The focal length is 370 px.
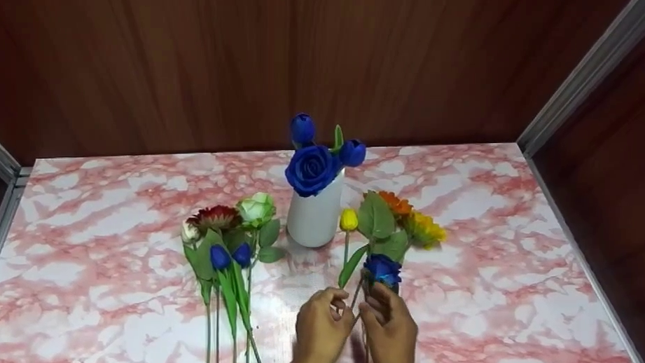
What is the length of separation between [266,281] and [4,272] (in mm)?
488

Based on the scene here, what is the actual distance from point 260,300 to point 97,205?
0.397 m

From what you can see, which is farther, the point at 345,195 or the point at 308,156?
the point at 345,195

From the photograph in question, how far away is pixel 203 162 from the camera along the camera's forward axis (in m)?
0.800

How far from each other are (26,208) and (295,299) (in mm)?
584

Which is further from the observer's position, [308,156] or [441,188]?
[441,188]

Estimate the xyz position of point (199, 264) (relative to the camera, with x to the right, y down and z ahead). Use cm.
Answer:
(-22.1, 14.9, 63.6)

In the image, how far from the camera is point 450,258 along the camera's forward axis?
0.730 meters

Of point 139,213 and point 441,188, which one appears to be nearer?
point 139,213

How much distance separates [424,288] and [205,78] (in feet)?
1.820

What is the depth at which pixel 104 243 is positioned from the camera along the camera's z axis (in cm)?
66.1

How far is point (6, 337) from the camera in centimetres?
53.9

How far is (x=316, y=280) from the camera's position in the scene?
0.672 meters

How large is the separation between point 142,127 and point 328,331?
55.1cm

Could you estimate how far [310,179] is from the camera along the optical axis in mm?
480

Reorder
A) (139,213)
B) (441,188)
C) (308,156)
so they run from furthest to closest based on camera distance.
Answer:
(441,188), (139,213), (308,156)

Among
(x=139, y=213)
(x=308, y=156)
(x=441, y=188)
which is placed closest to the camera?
(x=308, y=156)

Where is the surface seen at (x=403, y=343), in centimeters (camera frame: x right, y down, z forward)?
(10.7, 21.7, 50.3)

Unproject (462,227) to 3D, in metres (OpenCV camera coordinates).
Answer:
(0.272, 0.092, 0.776)

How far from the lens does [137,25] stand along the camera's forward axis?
571mm

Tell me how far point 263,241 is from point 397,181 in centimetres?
32.3

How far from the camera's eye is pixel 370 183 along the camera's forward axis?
818 mm

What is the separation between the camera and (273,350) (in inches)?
23.23
